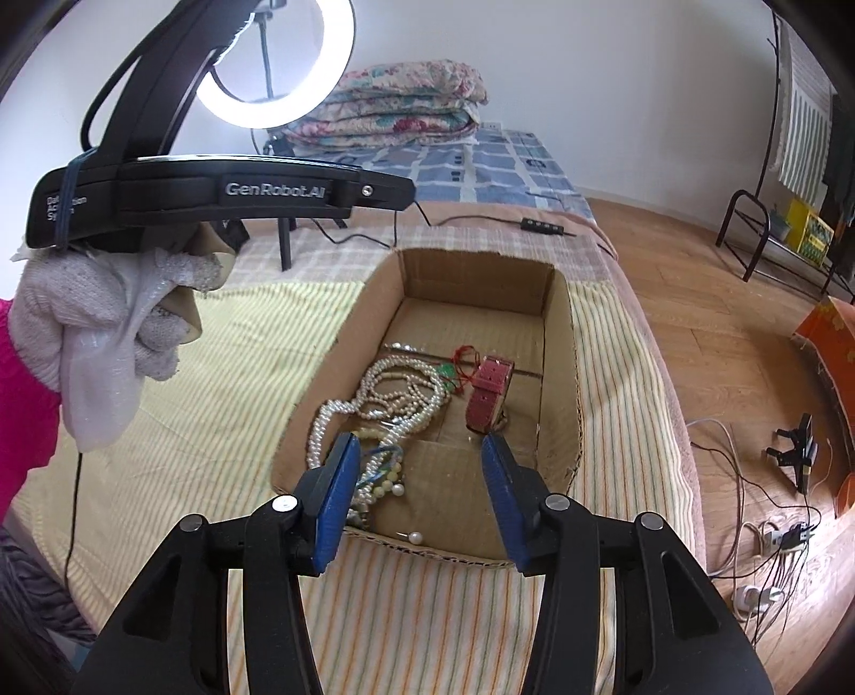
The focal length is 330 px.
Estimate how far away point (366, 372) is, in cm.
29.1
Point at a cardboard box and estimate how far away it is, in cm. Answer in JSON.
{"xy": [426, 302], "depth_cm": 35.0}
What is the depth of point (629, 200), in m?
1.350
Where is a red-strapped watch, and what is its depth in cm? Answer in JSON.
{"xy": [491, 382], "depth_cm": 21.2}
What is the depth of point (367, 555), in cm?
19.3
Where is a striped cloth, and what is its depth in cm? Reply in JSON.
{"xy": [393, 621], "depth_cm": 16.0}
